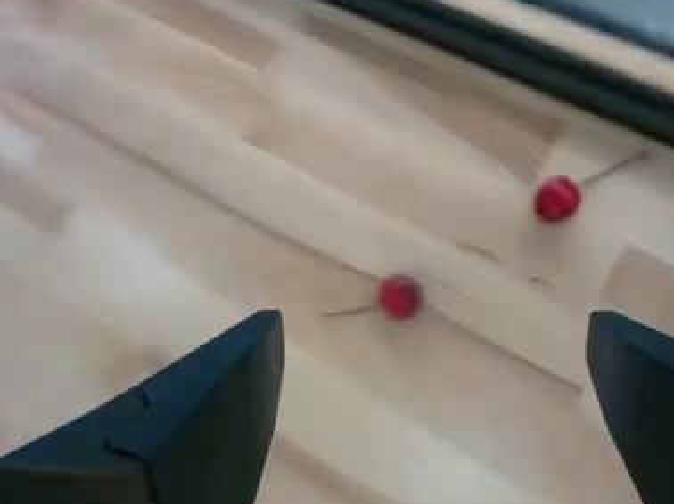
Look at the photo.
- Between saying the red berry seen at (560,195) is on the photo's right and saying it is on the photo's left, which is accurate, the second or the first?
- The first.
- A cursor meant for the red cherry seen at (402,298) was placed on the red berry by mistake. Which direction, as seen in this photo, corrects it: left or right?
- Left.
